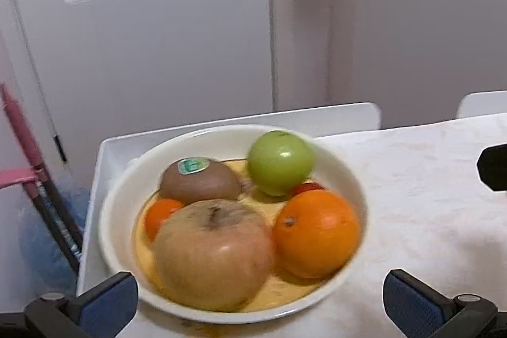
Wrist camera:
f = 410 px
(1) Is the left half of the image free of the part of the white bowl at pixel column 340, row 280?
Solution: Yes.
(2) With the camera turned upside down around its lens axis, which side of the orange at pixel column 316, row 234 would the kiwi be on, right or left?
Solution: Right.
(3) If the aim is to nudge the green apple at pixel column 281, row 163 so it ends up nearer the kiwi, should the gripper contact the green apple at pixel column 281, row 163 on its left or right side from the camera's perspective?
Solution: Right.
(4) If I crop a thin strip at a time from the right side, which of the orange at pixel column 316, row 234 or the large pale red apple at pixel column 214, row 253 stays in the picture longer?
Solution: The large pale red apple.
